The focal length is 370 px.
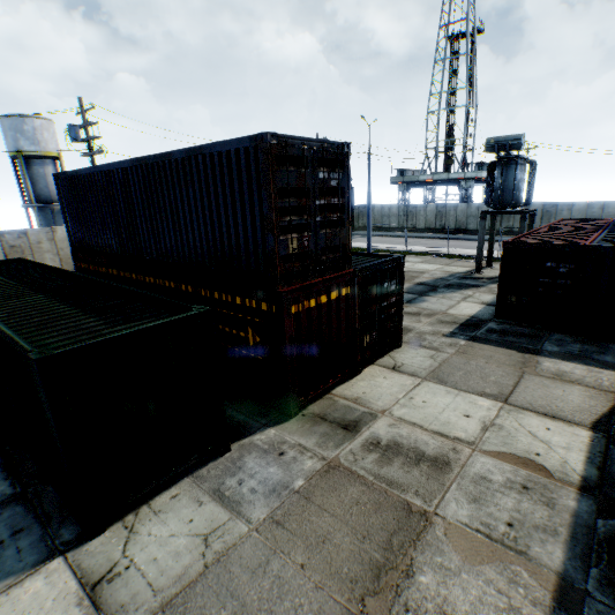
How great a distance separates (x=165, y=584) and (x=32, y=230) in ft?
75.9

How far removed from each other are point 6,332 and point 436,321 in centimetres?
1274

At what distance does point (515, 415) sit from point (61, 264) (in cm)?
2511

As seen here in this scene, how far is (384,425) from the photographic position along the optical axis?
26.1ft

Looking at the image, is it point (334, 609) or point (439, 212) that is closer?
point (334, 609)

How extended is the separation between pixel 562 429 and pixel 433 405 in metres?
2.64

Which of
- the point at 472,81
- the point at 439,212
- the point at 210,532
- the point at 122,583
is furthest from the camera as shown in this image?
the point at 472,81

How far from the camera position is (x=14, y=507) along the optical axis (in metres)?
6.47

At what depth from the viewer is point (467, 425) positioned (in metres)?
7.77

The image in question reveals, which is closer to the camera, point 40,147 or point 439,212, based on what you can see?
point 40,147

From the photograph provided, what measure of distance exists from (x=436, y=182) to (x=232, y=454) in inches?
2097

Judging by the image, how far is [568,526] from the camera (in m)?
5.25

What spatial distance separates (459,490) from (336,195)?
6.64 m

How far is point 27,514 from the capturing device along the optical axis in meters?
6.30

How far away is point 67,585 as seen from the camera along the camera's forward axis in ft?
16.5

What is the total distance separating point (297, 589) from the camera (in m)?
4.72

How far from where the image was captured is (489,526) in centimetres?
536

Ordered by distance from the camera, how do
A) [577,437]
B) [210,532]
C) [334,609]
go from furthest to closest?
[577,437], [210,532], [334,609]

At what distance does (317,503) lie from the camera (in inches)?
238

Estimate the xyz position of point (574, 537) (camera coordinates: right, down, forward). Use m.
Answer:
(3.88, 3.34, 5.09)

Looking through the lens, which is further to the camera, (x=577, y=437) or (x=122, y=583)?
(x=577, y=437)

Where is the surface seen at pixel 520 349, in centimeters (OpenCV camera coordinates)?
(678, 132, 1131)

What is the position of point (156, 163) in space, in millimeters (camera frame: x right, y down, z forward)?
(-3860, -3709, 9831)
